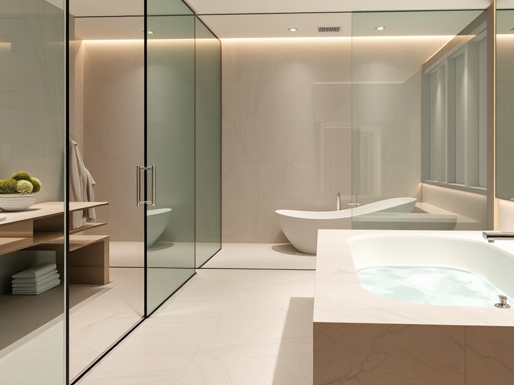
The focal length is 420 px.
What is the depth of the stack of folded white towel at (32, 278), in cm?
172.0
